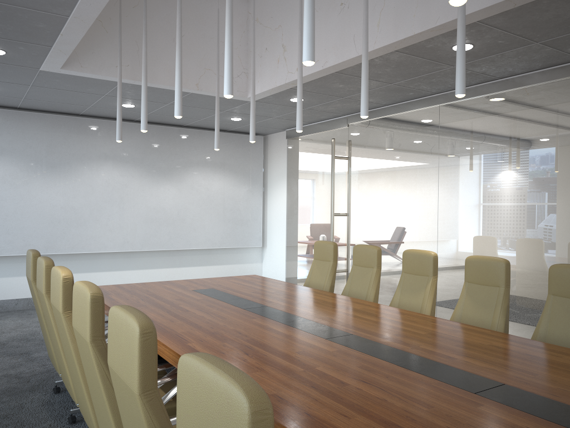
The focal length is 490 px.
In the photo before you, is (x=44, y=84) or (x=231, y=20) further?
(x=44, y=84)

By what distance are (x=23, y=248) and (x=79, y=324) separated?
6802 millimetres

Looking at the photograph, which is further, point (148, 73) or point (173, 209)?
point (173, 209)

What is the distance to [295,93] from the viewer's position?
7179 millimetres

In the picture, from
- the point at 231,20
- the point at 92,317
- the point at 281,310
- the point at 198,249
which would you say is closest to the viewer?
the point at 92,317

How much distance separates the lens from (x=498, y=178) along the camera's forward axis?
634cm

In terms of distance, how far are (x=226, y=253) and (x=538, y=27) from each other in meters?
7.73

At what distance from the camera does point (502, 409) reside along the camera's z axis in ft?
7.50

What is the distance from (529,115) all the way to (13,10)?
562cm

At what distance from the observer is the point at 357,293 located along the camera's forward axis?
580 centimetres

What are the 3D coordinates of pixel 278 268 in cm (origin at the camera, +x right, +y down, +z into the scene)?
(-15, 120, 1080)

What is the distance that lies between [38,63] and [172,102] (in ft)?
7.76

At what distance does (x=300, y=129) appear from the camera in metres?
5.15

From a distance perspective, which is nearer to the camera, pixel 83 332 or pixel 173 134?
pixel 83 332

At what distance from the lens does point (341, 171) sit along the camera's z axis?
8964 mm

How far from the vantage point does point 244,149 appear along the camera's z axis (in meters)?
10.8

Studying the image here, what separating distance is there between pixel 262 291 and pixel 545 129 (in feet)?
12.6

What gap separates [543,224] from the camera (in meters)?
5.84

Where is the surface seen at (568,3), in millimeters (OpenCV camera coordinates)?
(2288, -1700, 3983)

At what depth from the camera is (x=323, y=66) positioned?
19.3 feet

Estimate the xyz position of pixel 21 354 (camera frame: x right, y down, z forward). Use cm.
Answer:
(-322, 172, 604)

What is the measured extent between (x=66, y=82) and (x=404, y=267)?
16.7 ft

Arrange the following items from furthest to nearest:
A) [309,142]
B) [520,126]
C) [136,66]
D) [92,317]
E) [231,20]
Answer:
[309,142] → [136,66] → [520,126] → [231,20] → [92,317]
